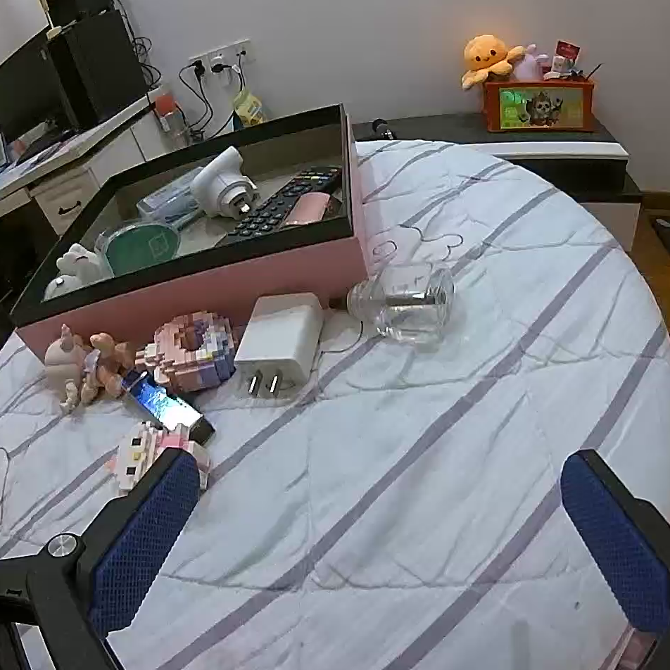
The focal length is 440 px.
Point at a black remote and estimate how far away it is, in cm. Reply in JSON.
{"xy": [262, 221], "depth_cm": 31.6}
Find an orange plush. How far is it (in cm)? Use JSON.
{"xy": [485, 55], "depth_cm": 101.1}
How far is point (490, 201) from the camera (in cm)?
31.2
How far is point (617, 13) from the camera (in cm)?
94.8
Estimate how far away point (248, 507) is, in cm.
18.1
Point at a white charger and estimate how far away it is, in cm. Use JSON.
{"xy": [274, 354], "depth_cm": 22.1}
